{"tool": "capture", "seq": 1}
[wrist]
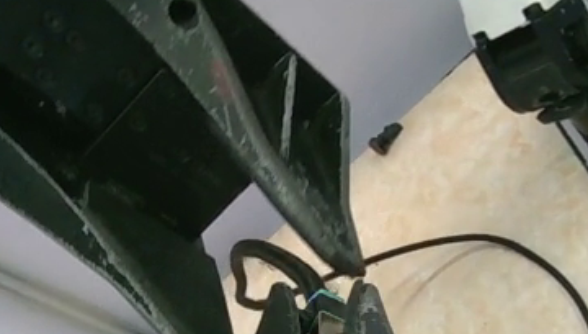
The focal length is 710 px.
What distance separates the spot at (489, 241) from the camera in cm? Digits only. 63.4
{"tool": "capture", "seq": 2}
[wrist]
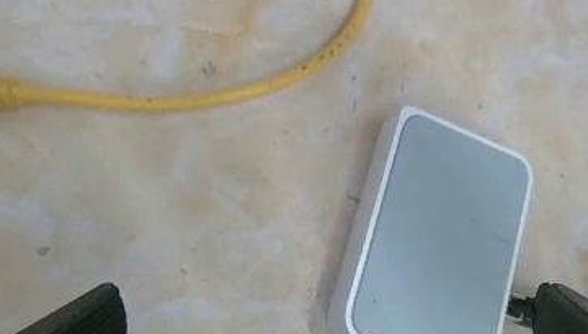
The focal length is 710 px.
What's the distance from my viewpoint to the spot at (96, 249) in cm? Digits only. 27.5
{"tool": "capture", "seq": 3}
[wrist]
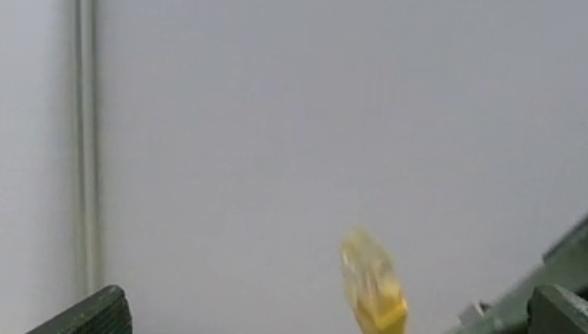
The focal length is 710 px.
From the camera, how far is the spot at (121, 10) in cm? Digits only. 96.2
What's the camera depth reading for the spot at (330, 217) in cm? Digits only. 90.0
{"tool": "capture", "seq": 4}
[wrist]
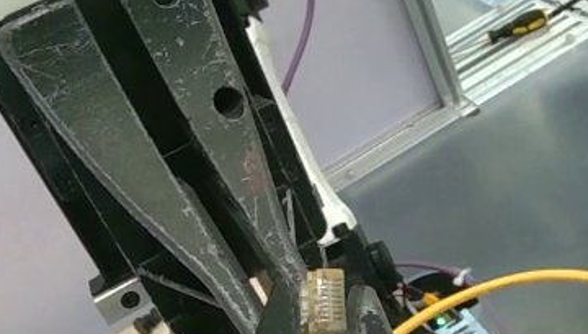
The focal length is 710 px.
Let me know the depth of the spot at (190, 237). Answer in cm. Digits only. 17.1
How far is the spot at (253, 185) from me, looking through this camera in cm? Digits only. 17.6
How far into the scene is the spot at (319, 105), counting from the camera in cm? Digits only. 89.8
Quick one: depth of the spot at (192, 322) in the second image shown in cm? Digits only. 27.8
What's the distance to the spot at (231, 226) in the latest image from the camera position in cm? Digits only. 17.8
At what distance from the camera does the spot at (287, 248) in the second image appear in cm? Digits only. 29.6
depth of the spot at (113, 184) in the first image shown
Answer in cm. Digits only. 22.8
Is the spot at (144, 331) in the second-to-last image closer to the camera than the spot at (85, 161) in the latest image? no
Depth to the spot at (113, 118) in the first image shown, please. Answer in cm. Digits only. 22.3
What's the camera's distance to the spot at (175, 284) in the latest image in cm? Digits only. 20.0
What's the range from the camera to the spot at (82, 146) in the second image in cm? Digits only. 28.4
